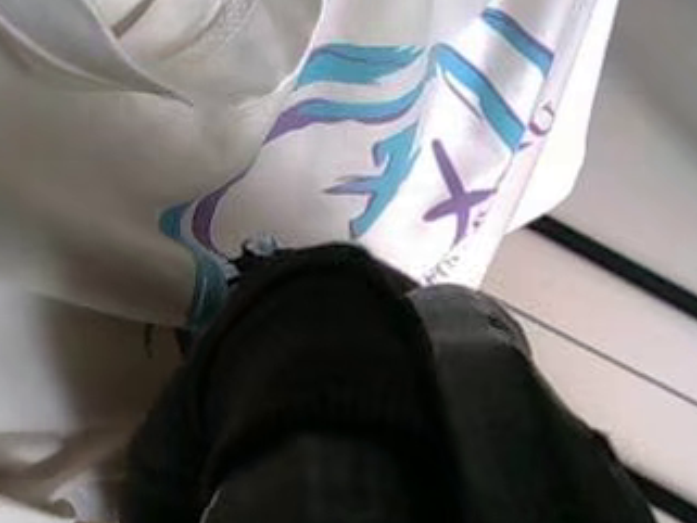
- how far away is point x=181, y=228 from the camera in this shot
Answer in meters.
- 0.166 m
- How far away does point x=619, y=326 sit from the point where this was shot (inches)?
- 30.1 in
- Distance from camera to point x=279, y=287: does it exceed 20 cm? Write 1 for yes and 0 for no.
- 0
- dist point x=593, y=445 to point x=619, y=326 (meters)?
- 0.730 m
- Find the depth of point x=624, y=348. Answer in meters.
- 0.757 m
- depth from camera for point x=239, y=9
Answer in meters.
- 0.173 m
